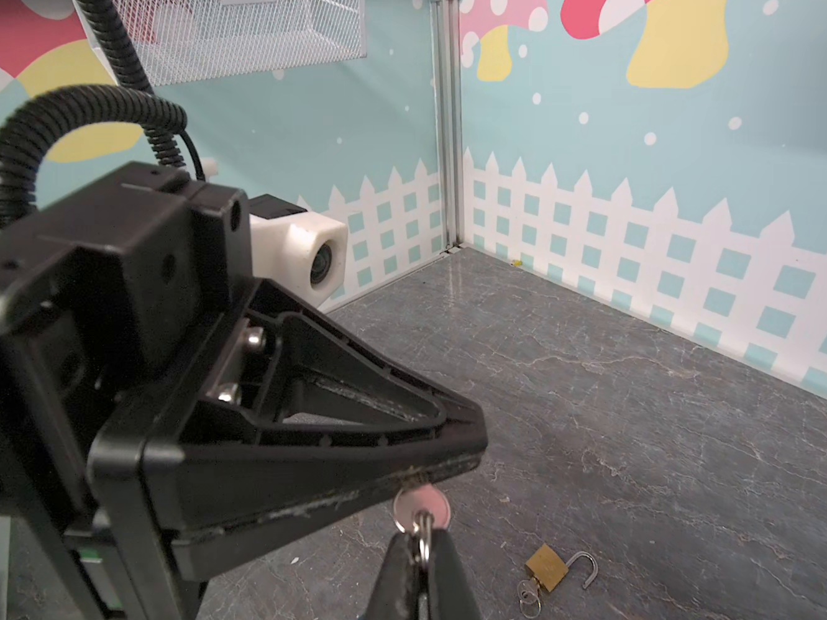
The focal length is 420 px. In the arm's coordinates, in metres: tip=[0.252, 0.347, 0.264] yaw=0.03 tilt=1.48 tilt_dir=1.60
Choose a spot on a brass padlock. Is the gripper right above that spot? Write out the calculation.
Brass padlock: pixel (546, 565)
Spot straight below the gripper: below the picture
Offset right in the picture ~ 0.083 m
Offset up in the picture ~ 0.128 m
Picture right, in the arm's axes = (cos(yaw), sin(yaw)) = (cos(0.03), sin(0.03)) = (1.000, 0.030)
Picture up, in the arm's axes = (-sin(yaw), cos(yaw)) = (-0.030, 1.000)
Move = offset right * picture right + offset up * picture up = 0.083 * (1.000, 0.030) + 0.128 * (-0.030, 1.000) = (0.079, 0.130) m
Goal = tip + move = (0.252, 0.347) + (0.079, 0.130) = (0.331, 0.477) m
Distance to move = sqrt(0.079**2 + 0.130**2) = 0.152 m
Lined up (within 0.02 m)? 0.152 >= 0.02, so no
